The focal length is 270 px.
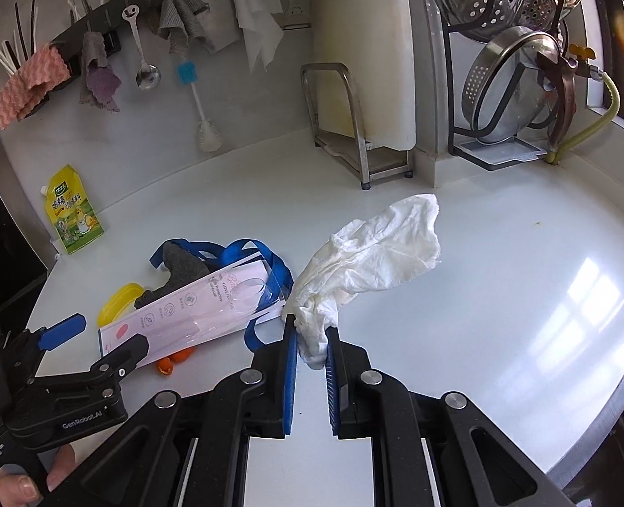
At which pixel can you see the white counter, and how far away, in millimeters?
[507,314], 181 millimeters

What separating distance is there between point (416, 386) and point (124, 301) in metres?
0.321

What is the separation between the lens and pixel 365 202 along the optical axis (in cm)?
33.3

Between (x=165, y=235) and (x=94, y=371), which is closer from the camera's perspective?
(x=94, y=371)

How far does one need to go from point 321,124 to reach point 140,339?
0.432m

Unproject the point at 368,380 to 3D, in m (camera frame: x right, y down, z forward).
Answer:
(0.017, 0.038, 0.074)

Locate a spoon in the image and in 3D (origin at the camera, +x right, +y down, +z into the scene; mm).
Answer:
(147, 75), at (-268, -296, 316)

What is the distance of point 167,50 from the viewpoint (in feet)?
1.055

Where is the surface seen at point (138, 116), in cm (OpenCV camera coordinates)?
(-31.8, -25.6, 38.3)

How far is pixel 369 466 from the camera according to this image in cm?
12.7

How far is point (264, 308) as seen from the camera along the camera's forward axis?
0.217m

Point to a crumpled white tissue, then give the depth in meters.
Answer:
(378,251), 0.111 meters

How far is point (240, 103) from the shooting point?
1.421ft

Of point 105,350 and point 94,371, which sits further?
point 105,350

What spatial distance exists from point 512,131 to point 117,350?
0.502 metres

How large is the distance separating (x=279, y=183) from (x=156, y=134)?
10.50 inches

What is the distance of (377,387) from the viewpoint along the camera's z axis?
0.071m

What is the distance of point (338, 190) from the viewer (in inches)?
14.38

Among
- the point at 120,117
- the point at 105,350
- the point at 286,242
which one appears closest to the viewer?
the point at 105,350

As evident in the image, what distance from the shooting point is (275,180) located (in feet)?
1.408
